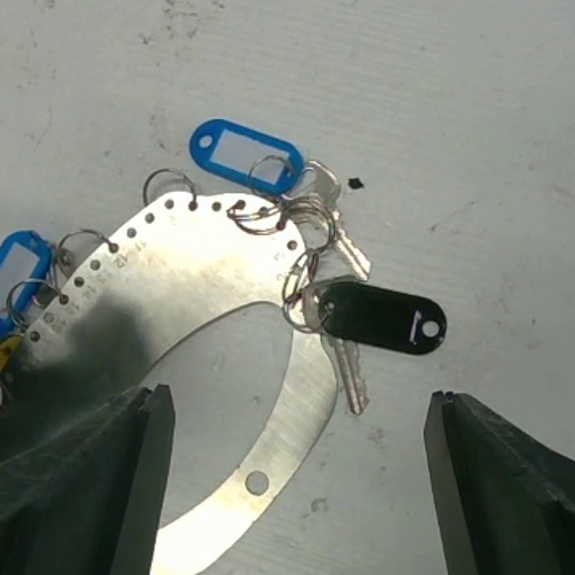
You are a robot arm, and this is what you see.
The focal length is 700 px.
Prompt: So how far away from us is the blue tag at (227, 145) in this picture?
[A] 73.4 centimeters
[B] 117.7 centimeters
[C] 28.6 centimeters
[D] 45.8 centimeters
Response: C

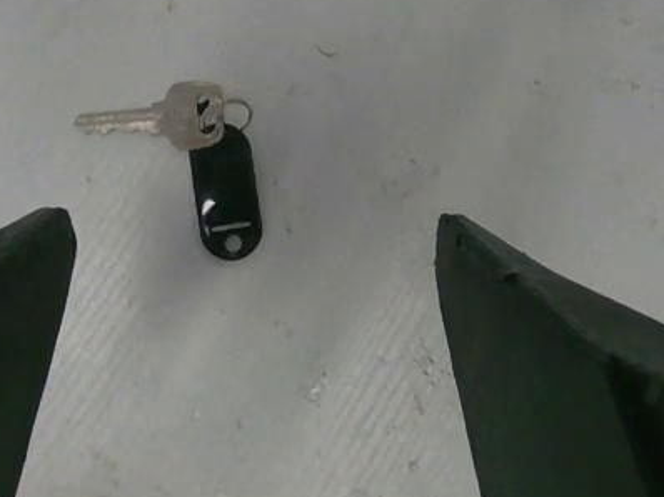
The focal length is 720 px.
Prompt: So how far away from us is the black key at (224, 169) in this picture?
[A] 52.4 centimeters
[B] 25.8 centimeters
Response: B

